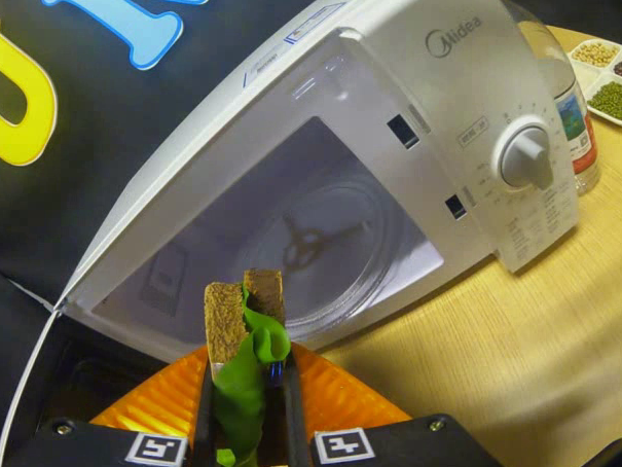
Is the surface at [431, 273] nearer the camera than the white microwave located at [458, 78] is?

No.

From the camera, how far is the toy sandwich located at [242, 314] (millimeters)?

128 mm.

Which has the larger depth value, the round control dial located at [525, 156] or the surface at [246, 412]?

The round control dial located at [525, 156].

